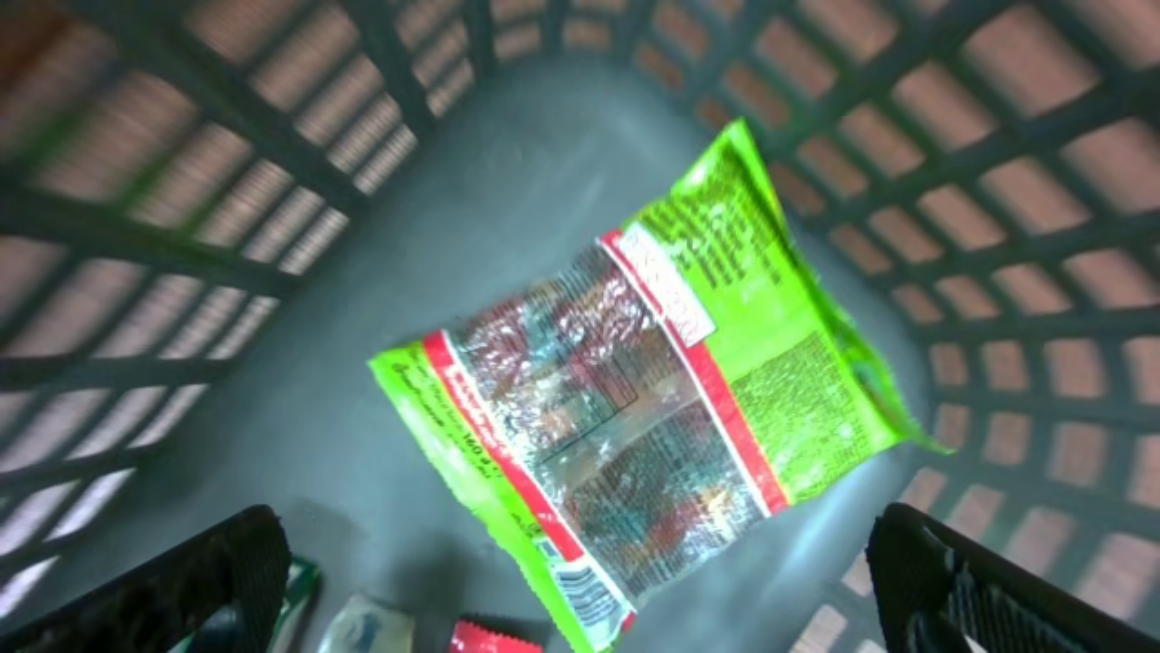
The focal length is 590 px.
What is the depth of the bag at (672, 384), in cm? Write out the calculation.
True span ≈ 15.9 cm
Opposite edges: (476, 512), (819, 289)
Span in pixels = √((819 - 476)² + (512 - 289)²) = 409 px
Distance from the camera = focal length · true span / span in pixels = 590 · 15.9 / 409 = 22.9 cm
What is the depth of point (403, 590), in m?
0.230
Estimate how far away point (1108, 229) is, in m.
0.154
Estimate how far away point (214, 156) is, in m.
0.130
